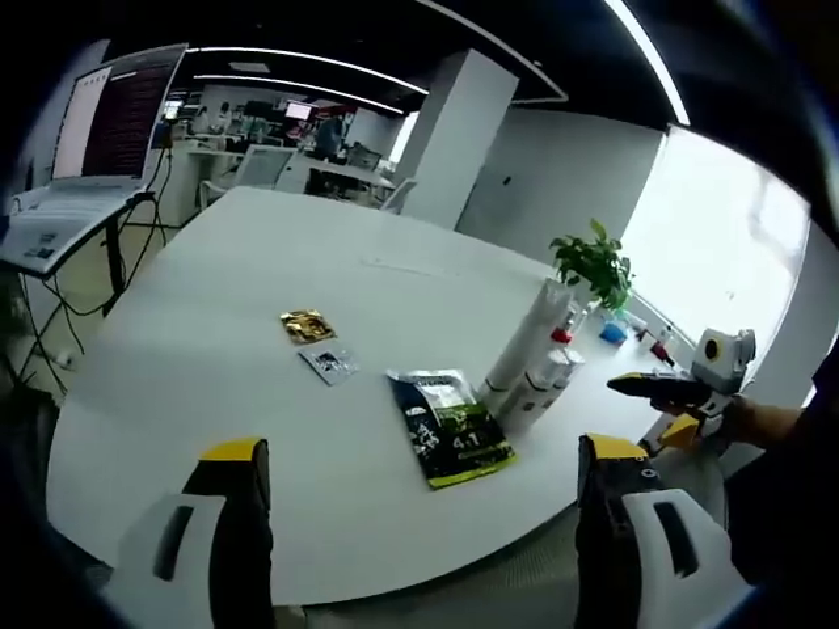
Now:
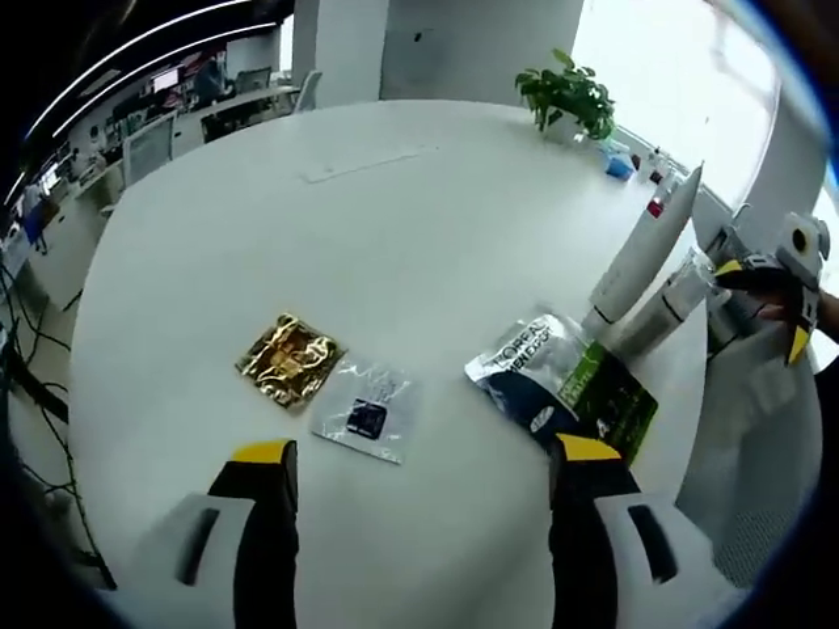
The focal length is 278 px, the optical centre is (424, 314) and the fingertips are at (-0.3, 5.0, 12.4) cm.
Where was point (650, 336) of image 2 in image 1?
[516, 403]
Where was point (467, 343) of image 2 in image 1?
[397, 364]
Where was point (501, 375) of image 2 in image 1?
[405, 383]
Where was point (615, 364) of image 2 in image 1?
[489, 419]
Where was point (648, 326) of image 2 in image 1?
[513, 394]
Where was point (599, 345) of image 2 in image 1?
[483, 404]
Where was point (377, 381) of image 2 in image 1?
[342, 353]
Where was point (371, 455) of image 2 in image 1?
[320, 375]
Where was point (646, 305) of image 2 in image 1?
[518, 380]
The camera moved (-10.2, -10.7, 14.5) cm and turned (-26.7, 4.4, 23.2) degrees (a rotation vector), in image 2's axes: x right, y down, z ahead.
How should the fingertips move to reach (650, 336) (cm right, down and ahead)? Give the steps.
Same point in image 1: (516, 403)
Lens distortion: too large to triangulate
Estimated depth ≈ 17.1 cm
Right of the camera ≈ 18.5 cm
Down from the camera ≈ 1.8 cm
From the fingertips = (right, down, depth) − fingertips = (18.5, 1.8, 17.1) − (-0.3, 5.0, 12.4) = (18.8, -3.2, 4.7) cm
Between the fingers? no
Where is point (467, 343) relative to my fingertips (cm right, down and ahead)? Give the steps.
Same point in image 1: (397, 364)
Lens distortion: small
With the camera's turn undone = (397, 364) rotated by (26.7, -4.4, -23.2) degrees = (371, 247)
Shift in x = 371 − 467 = -96 px
Pixels from centre = 371 − 424 = -53 px
Depth = (focal length × move right − pixels from centre × move ahead) ÷ shift = (278 × (-10.2) − (-53) × 14.5) ÷ (-96) = (-2835.6 − (-768.5)) ÷ (-96) = -2067.1 ÷ (-96) = 21.5 cm
Right of the camera = (x − centre x) × depth ÷ focal length = (467 − 424) × 21.5 ÷ 278 = 3.3 cm
Down from the camera = (y − centre y) × depth ÷ focal length = (343 − 314) × 21.5 ÷ 278 = 2.2 cm
From the fingertips = (right, down, depth) − fingertips = (3.3, 2.2, 21.5) − (-0.3, 5.0, 12.4) = (3.6, -2.8, 9.1) cm
Between the fingers? no
